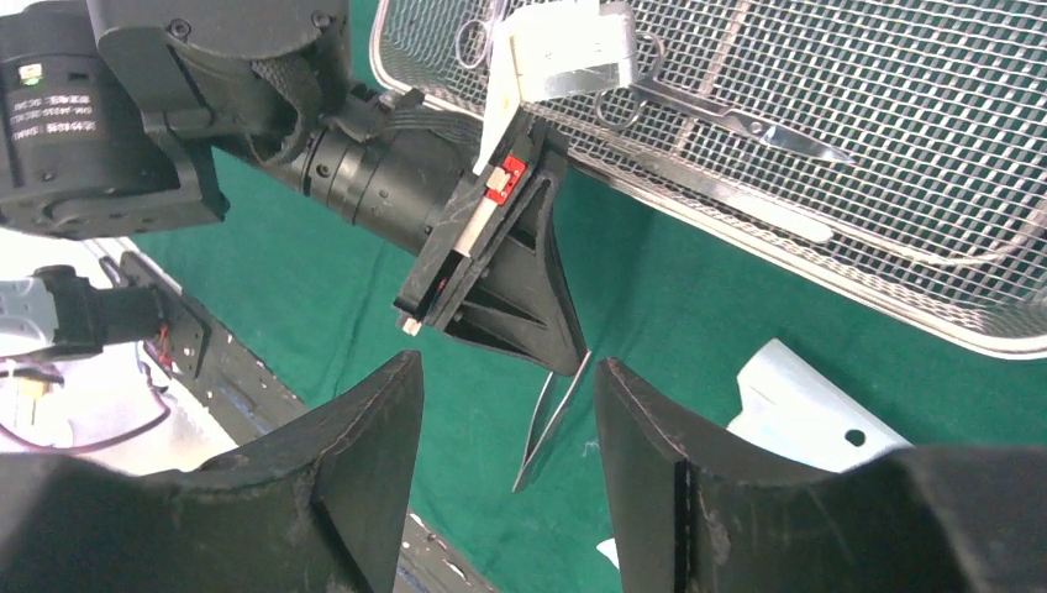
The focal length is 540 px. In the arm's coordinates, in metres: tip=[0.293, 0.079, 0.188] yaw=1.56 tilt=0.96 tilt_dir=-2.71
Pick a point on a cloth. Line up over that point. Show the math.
Cloth: pixel (685, 302)
Spot straight below the gripper: (674, 324)
Offset right in the picture ≈ 0.006 m
Offset up in the picture ≈ 0.013 m
Picture right, in the arm's axes = (cos(yaw), sin(yaw)) = (cos(1.56), sin(1.56)) = (0.011, 1.000)
Picture up, in the arm's axes = (-sin(yaw), cos(yaw)) = (-1.000, 0.011)
Move = offset right × picture right + offset up × picture up = 0.006 × (0.011, 1.000) + 0.013 × (-1.000, 0.011) = (-0.013, 0.006) m
Goal = tip + move = (0.293, 0.079) + (-0.013, 0.006) = (0.280, 0.085) m
Distance to move = √((-0.013)² + 0.006²) = 0.014 m
Lined up before the move (within 0.02 m)? 0.014 < 0.02, so yes
